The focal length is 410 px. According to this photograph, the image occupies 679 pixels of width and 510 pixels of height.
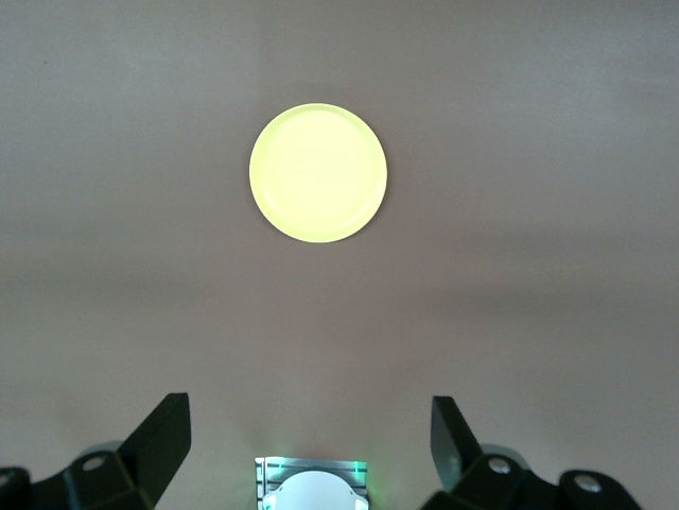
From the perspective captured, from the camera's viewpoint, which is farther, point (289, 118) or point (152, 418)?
point (289, 118)

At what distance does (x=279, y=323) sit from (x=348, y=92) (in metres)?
0.349

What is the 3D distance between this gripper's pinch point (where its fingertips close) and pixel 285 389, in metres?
0.537

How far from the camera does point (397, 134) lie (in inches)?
21.69

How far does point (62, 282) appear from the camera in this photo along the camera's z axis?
623mm

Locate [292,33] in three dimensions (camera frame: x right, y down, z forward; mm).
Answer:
(-63, -283, 517)

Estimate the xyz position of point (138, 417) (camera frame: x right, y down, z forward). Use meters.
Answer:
(-0.347, 0.273, 0.694)

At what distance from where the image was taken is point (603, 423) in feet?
2.227

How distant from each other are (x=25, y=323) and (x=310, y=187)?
50.6 centimetres

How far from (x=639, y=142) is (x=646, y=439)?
0.494 metres

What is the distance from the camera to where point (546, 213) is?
22.75 inches

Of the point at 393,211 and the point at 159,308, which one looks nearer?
the point at 393,211

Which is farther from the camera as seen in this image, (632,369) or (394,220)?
(632,369)

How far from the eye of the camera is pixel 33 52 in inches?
20.88

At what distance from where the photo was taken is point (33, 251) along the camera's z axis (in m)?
0.609

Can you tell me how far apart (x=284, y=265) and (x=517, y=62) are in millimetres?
414

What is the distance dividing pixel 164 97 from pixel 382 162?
0.302 meters

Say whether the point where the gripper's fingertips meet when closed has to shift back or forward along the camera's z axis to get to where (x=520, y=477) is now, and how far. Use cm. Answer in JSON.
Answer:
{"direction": "back", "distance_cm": 6.4}

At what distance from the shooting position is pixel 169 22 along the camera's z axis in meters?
0.516

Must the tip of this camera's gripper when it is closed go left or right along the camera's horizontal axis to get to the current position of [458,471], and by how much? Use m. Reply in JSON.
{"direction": "right", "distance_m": 0.044}

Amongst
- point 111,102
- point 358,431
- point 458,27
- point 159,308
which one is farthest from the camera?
point 358,431

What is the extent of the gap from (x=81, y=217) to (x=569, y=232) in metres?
0.706

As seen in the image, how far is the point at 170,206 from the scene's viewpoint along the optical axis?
58.6 centimetres

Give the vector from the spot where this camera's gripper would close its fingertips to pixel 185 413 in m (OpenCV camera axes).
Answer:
(-0.045, -0.004, -0.019)

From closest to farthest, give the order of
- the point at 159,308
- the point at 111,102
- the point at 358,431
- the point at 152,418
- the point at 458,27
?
the point at 152,418 < the point at 458,27 < the point at 111,102 < the point at 159,308 < the point at 358,431

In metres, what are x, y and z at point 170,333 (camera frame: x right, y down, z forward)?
(-0.271, 0.120, 0.645)

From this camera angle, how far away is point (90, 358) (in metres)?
0.662
